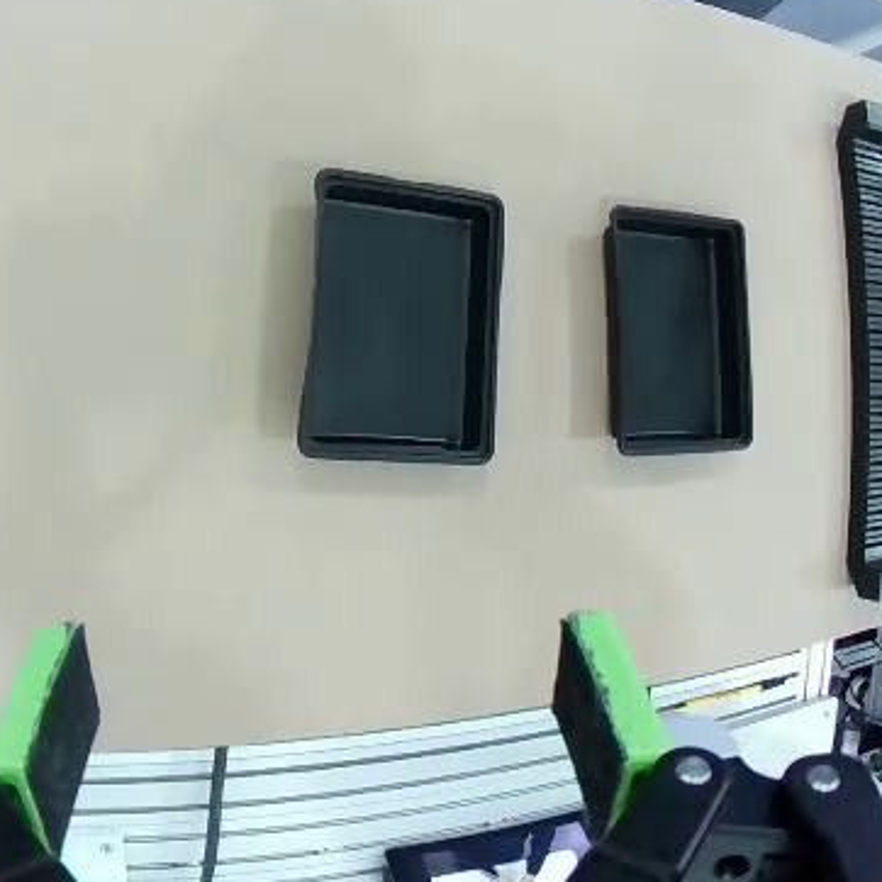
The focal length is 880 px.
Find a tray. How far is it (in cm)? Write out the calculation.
Location: (408, 257)
Edge pixels: (312, 314), (495, 322)
Apparent size = sqrt((495 - 312)^2 + (322 - 314)^2) = 183 px
Real size ≈ 12.8 cm
Distance from the camera = focal length * real size / apparent size = 880 * 12.8 / 183 = 61.6 cm
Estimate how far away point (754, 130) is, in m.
0.72
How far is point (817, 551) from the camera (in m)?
0.72
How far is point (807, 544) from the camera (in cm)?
71.7
